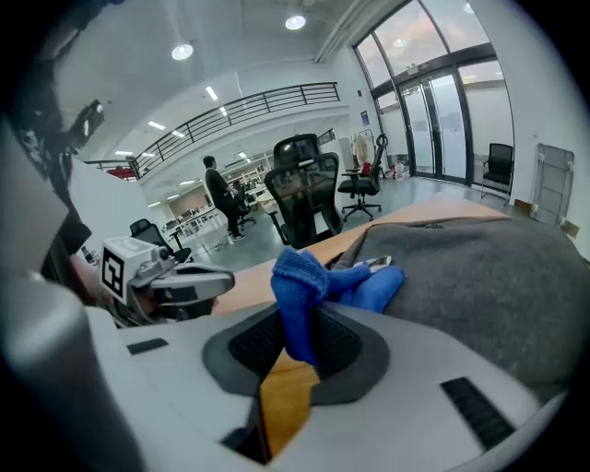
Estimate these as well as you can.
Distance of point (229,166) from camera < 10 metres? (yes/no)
yes
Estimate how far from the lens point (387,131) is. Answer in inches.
In camera coordinates, point (387,131) has a depth of 127.1 inches.
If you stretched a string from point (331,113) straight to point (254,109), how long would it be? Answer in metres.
Taking depth into account, point (331,113) and point (254,109) are 2.544 metres apart.
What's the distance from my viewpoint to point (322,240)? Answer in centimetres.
From where the picture was taken, point (322,240) is about 105.7 centimetres away.
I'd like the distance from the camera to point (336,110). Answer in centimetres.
Looking through the camera, point (336,110) is about 378.2 centimetres away.
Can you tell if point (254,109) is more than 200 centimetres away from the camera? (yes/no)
yes
